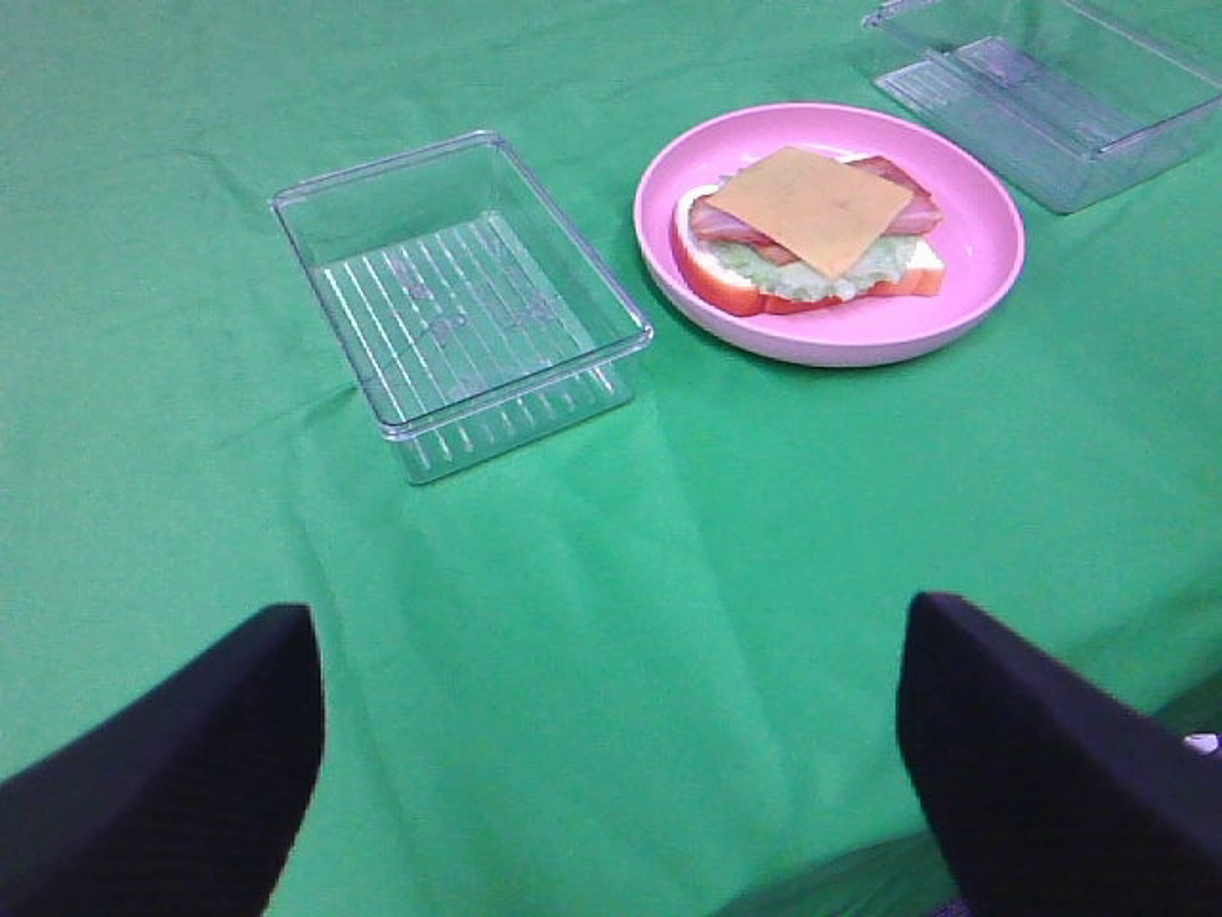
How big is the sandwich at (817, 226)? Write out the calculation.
Real size: about 14.6 cm
Edge pixels: (672, 245), (939, 211)
Apparent size = sqrt((939 - 672)^2 + (245 - 211)^2) = 269 px
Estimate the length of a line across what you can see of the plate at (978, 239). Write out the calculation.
Real size: about 20.8 cm
Edge pixels: (636, 234), (1024, 234)
Apparent size = 1024 - 636 = 388 px
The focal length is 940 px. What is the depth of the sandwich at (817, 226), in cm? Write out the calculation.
Depth = focal length * real size / apparent size = 940 * 14.6 / 269 = 51.0 cm
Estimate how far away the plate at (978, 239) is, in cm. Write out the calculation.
Depth = focal length * real size / apparent size = 940 * 20.8 / 388 = 50.4 cm
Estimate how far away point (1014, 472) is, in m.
0.44
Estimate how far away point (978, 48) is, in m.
0.69
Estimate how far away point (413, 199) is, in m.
0.55
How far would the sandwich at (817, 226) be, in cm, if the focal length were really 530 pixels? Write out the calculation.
Depth = focal length * real size / apparent size = 530 * 14.6 / 269 = 28.8 cm
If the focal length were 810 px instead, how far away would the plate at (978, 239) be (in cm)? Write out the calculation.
Depth = focal length * real size / apparent size = 810 * 20.8 / 388 = 43.4 cm
